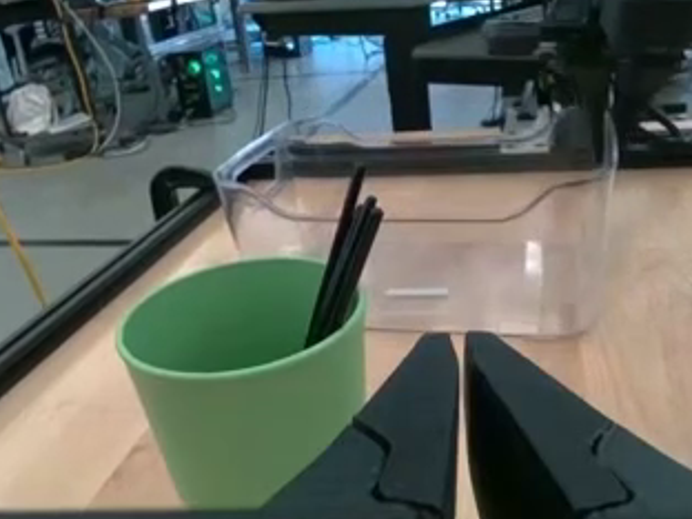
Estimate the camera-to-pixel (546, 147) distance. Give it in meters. 0.72 meters
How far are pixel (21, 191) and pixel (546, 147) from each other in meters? 3.68 meters
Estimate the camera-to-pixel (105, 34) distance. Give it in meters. 4.64 meters
